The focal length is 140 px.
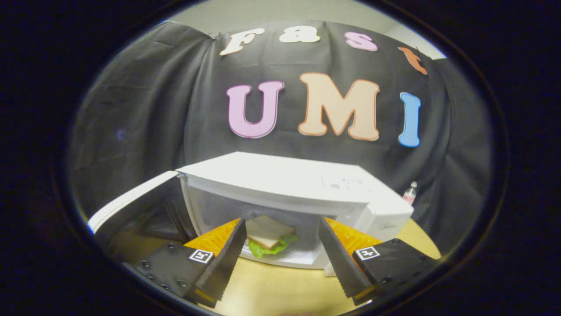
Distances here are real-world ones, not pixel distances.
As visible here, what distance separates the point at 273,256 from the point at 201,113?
79.2 cm

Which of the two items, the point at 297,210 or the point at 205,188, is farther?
the point at 205,188

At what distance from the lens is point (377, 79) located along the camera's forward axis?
1.430 feet

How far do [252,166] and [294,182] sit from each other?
0.121 m

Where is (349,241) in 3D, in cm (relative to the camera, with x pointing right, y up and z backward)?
(5.5, -7.4, -8.7)

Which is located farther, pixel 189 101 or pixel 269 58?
pixel 189 101

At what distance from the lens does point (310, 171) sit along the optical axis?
30.4 centimetres

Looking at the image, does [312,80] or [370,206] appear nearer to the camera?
[370,206]

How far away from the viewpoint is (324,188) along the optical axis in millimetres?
211

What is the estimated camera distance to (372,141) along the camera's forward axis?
0.510 m

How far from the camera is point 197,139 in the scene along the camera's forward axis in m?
0.681

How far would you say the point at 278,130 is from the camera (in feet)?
1.934

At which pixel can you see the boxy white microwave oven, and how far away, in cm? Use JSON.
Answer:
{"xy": [307, 184], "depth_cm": 22.6}

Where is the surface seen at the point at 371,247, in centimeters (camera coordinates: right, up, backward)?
(6.2, -6.8, -6.4)

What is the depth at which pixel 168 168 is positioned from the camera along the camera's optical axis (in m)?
0.599

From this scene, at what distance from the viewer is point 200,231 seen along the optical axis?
25.1 centimetres

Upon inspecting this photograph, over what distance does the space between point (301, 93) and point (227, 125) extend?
1.250ft
